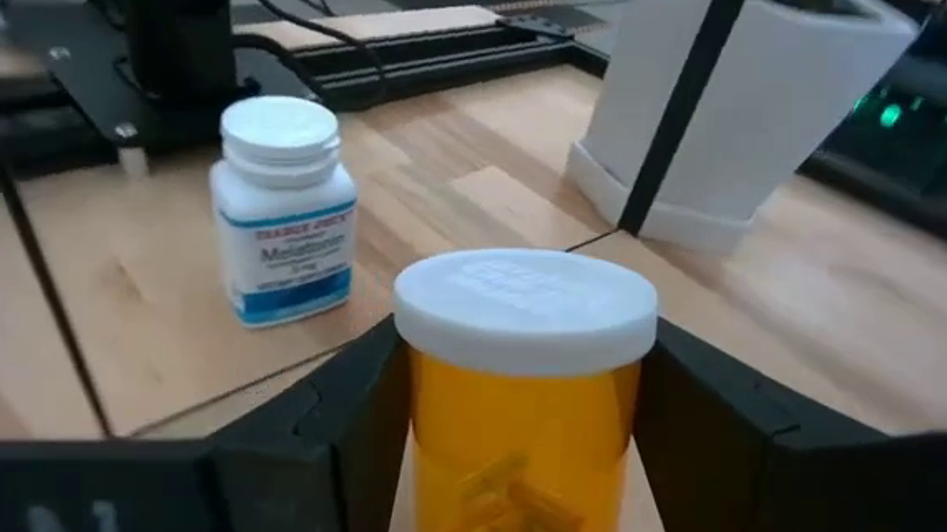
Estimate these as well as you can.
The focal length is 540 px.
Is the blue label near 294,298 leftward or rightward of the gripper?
left
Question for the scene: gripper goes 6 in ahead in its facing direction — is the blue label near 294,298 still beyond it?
No
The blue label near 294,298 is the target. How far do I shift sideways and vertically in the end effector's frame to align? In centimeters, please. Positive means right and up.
(-7.7, -4.1)
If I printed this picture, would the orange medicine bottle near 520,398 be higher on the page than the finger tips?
No
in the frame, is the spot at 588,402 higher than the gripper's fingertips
No
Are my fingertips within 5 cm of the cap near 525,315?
Yes
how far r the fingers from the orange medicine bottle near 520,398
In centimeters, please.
3.1
